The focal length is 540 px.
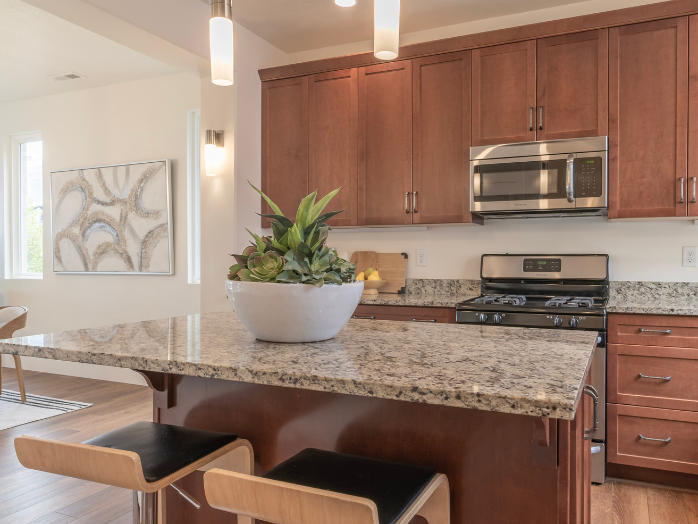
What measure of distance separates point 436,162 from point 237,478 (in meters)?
2.64

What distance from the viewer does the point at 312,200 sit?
4.32 ft

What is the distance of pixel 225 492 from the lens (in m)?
0.97

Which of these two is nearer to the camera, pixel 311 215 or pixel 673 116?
pixel 311 215

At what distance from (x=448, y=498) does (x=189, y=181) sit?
401cm

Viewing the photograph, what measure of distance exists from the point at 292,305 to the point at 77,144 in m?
4.74

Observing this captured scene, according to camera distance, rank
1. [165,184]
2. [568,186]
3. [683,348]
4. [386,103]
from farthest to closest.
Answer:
[165,184] > [386,103] > [568,186] > [683,348]

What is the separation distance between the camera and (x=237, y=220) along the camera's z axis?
3.64 meters

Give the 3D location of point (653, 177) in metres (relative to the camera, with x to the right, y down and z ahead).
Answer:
(1.59, -0.44, 2.75)

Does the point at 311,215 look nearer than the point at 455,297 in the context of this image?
Yes

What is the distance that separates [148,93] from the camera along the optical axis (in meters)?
4.85

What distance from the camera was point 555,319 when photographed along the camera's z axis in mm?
2654

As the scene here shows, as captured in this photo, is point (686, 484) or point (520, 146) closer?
point (686, 484)

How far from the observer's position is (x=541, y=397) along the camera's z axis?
0.79 meters

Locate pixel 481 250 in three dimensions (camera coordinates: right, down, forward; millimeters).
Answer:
(871, -74, 3487)

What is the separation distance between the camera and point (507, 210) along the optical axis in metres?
3.08

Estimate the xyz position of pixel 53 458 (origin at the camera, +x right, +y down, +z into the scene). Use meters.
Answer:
(-0.61, 0.41, 1.15)

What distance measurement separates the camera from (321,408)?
1327 millimetres

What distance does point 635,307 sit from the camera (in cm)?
256

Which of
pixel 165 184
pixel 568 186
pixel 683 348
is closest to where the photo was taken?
pixel 683 348

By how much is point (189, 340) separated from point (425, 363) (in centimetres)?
66

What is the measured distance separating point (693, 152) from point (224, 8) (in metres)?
2.35

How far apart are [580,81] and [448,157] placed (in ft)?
2.70
